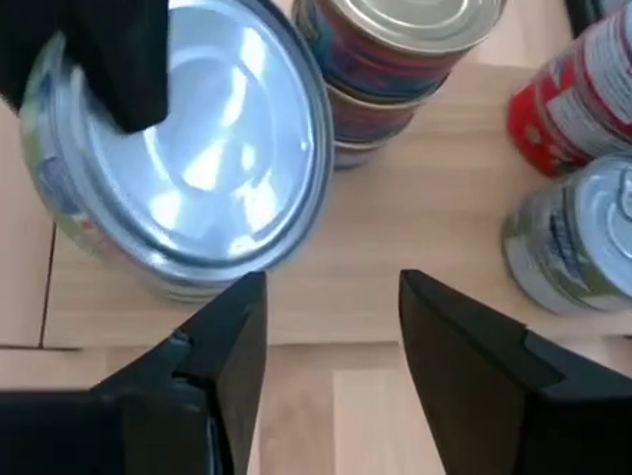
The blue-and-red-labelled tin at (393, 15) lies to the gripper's right.
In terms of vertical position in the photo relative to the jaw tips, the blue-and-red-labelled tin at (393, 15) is further up.
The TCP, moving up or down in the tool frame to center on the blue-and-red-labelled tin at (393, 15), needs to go 6.5 centimeters up.
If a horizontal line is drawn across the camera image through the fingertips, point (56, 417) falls below it.
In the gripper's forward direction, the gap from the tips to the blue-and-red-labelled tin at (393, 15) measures 10.8 centimeters.
